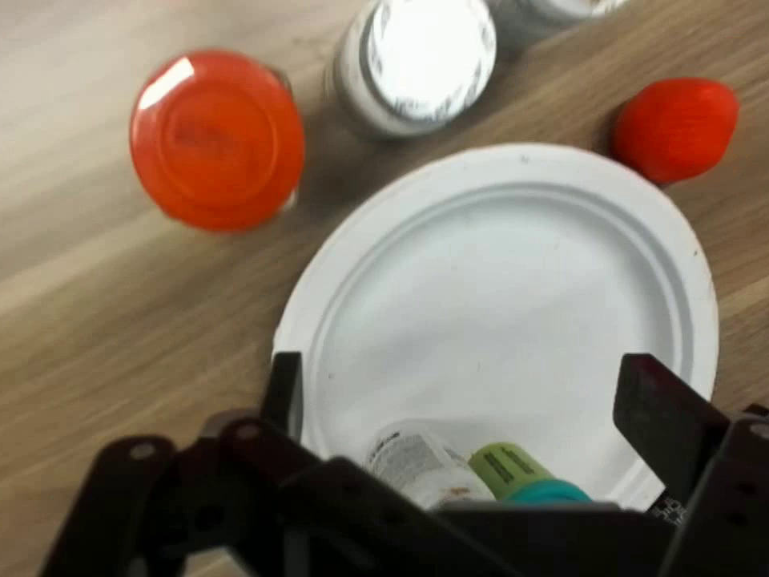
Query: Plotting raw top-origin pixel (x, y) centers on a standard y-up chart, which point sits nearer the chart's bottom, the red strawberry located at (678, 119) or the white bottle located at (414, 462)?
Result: the red strawberry
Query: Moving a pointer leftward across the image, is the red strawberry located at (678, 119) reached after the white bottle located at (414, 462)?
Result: no
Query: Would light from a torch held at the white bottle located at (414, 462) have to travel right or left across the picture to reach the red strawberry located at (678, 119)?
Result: right
